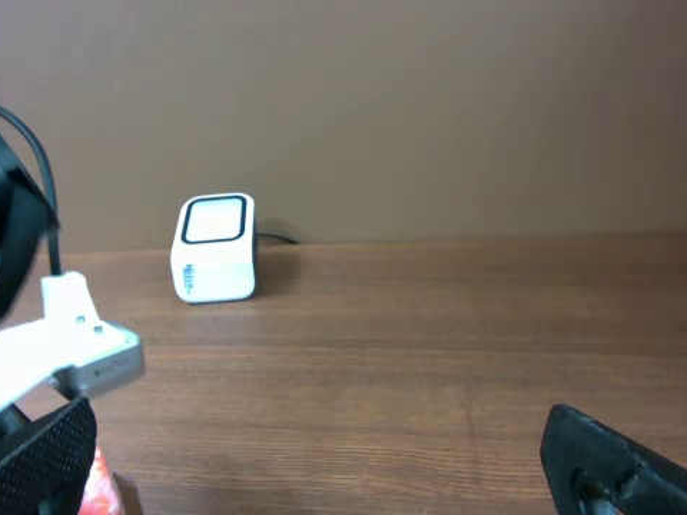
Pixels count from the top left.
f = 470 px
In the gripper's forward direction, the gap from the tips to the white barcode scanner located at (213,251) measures 386 mm.
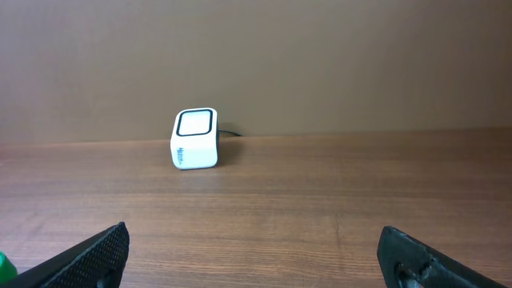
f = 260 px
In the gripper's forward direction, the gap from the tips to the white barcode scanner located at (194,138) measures 390 mm.
